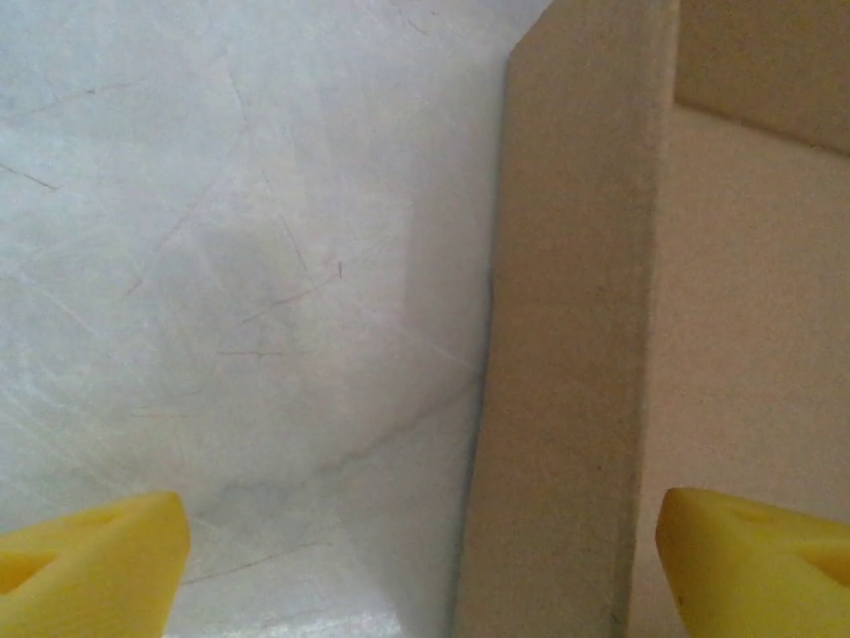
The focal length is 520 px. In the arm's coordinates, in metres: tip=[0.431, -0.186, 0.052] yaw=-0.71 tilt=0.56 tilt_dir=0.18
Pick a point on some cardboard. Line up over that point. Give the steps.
Cardboard: pixel (550, 517)
Spot straight below the gripper: (374, 470)
Gap right in the picture ≈ 0.021 m
Gap up in the picture ≈ 0.001 m
Picture right, in the arm's axes = (cos(yaw), sin(yaw)) = (cos(-0.71), sin(-0.71)) = (0.758, -0.652)
Picture up, in the arm's axes = (-sin(yaw), cos(yaw)) = (0.652, 0.758)
Move = gap right · picture right + gap up · picture up = 0.021 · (0.758, -0.652) + 0.001 · (0.652, 0.758) = (0.017, -0.013) m
Goal = tip + move = (0.431, -0.186) + (0.017, -0.013) = (0.448, -0.199) m
Length of the move = √(0.017² + (-0.013)²) = 0.021 m
Lined up to begin with (within 0.02 m)? 0.021 ≥ 0.02, so no
